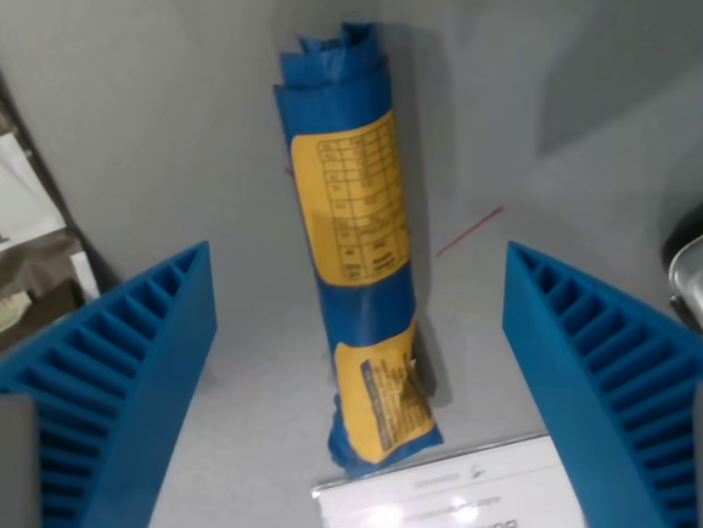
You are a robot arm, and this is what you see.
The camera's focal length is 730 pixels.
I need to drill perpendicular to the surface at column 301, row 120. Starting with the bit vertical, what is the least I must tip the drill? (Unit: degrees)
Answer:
44
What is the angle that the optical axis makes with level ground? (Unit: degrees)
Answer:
67
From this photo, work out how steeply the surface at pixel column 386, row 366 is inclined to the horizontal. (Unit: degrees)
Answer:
11
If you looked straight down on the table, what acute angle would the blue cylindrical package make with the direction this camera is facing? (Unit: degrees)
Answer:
10
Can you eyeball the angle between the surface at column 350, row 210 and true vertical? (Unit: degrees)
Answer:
77
